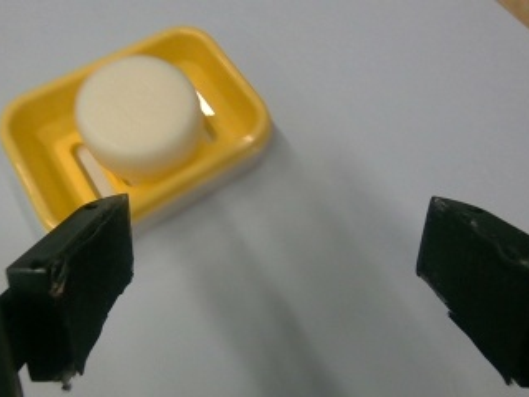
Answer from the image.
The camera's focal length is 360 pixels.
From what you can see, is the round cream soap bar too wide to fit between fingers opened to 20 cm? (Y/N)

N.

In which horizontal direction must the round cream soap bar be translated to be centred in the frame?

right

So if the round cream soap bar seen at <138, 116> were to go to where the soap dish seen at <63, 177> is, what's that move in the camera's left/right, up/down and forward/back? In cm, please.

left: 4.8 / down: 2.9 / forward: 2.2

